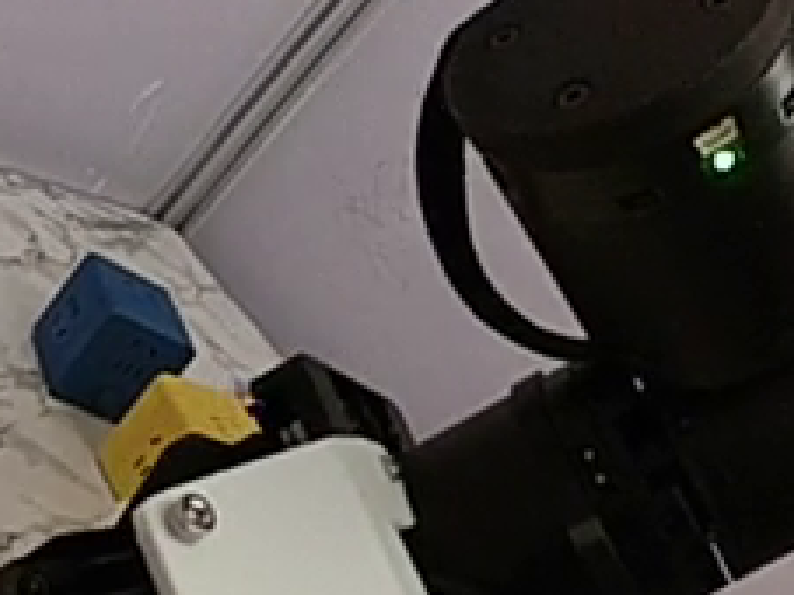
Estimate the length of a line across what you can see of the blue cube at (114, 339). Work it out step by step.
Actual size ≈ 7.7 cm
Edges: (72, 403), (152, 283)
Apparent size = √((152 - 72)² + (403 - 283)²) = 144 px
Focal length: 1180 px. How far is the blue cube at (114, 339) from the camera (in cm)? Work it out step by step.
Depth = focal length × actual size / apparent size = 1180 × 7.7 / 144 = 63.1 cm
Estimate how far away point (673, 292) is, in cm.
18.3
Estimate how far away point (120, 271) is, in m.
0.620
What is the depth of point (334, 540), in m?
0.198
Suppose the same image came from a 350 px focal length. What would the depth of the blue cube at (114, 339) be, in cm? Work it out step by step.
Depth = focal length × actual size / apparent size = 350 × 7.7 / 144 = 18.7 cm
